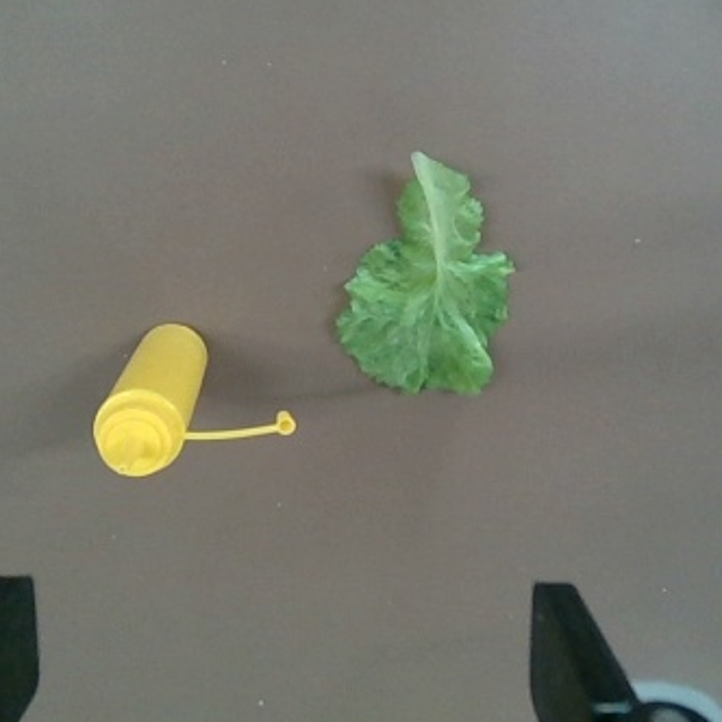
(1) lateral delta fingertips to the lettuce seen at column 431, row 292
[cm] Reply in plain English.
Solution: For the lettuce seen at column 431, row 292: 7.1 cm to the right.
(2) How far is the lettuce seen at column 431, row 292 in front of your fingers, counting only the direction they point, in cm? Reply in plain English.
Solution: About 40.5 cm, forward only.
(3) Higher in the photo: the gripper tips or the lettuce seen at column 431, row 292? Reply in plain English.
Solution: In the photo, the lettuce seen at column 431, row 292 appears higher than the gripper tips.
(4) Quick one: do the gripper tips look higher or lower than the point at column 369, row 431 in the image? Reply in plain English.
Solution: The gripper tips are lower in the image.
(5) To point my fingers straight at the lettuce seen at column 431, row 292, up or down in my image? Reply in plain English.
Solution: That's a move up.
